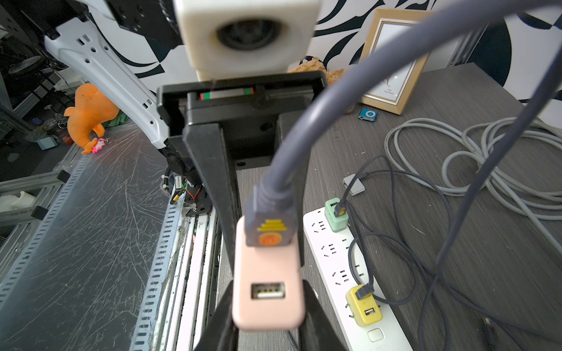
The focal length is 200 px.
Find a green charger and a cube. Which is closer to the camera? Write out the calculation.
Green charger: at (333, 220), depth ~ 32.5 cm
Cube: at (267, 290), depth ~ 7.0 cm
Comparison: 7.0 < 32.5
Answer: cube
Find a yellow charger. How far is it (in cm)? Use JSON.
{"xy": [364, 306], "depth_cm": 25.1}
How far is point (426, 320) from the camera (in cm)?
28.7
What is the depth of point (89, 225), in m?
0.507
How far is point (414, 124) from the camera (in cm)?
46.6
